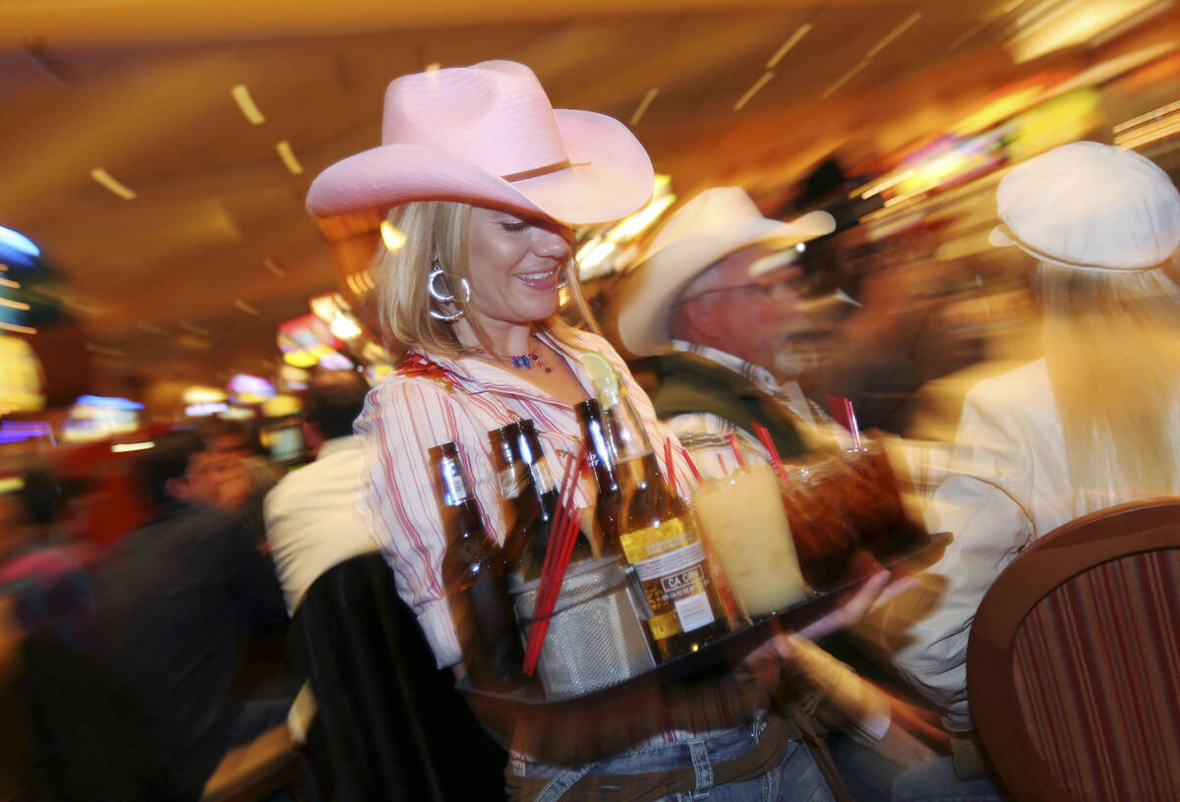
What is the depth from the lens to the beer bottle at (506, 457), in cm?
81.5
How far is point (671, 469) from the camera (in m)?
0.935
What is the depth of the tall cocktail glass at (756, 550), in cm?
80.2
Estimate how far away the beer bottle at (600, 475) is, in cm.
86.6
